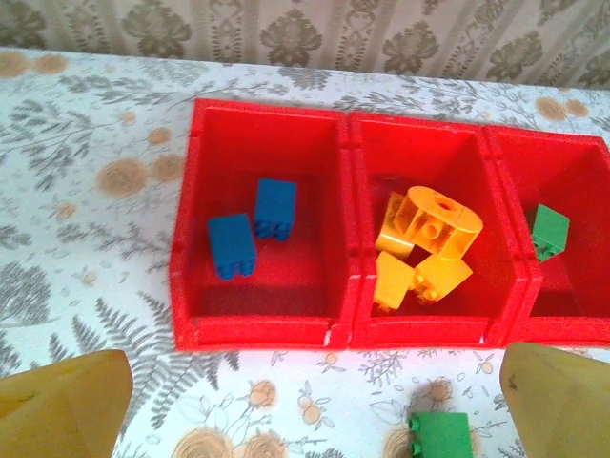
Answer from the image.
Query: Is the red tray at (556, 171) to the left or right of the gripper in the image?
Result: Right.
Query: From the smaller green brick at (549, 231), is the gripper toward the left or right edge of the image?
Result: Left.
